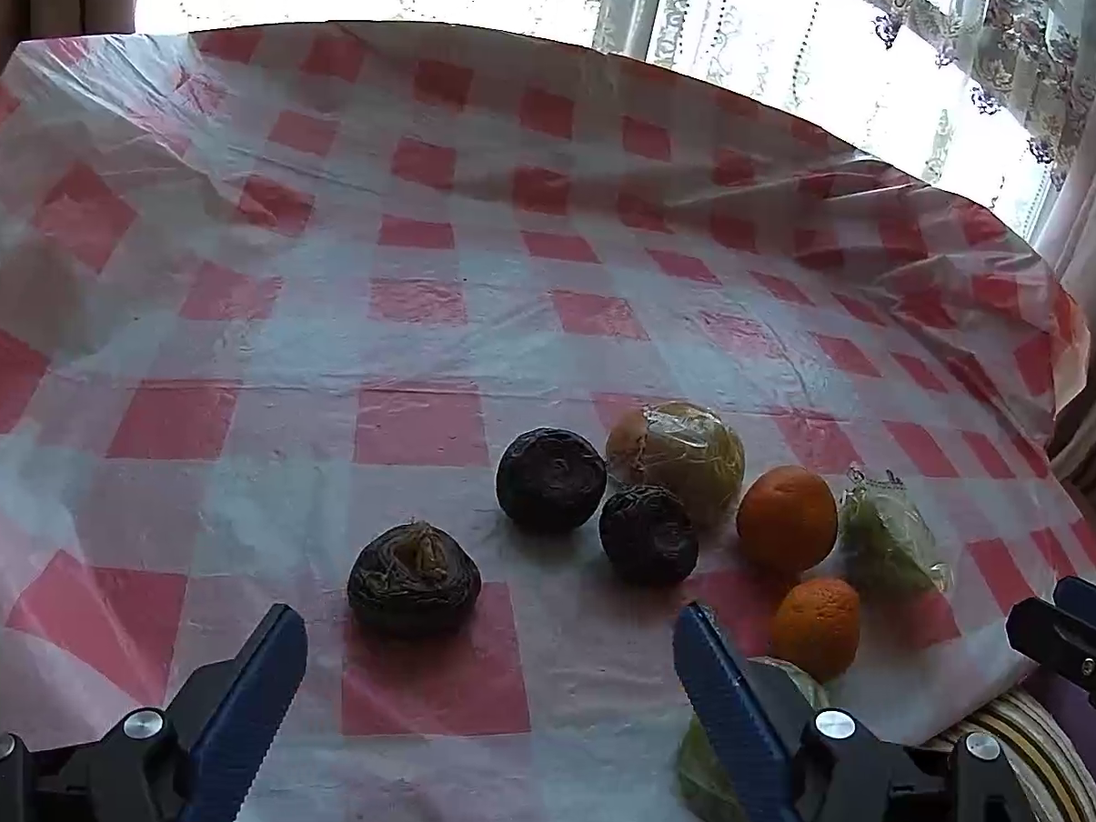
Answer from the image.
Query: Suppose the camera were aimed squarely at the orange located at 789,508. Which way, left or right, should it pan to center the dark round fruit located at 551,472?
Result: Left.
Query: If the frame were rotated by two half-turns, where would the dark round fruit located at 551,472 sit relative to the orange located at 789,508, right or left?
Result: Left.
